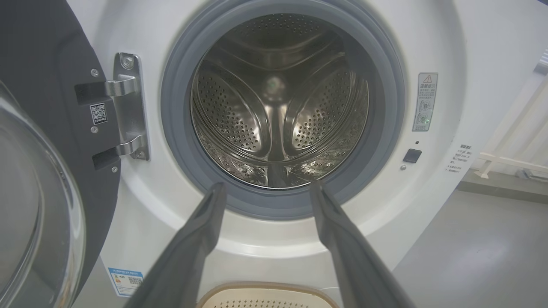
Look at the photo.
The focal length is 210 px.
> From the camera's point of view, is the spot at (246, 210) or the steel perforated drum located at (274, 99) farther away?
The steel perforated drum located at (274, 99).
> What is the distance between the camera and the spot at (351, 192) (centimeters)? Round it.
35 cm.
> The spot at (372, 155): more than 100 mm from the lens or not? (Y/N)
Y.
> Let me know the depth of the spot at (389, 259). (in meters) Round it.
0.42 m.
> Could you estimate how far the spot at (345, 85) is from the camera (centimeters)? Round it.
60 cm.
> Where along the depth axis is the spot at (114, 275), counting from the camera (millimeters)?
412 mm.
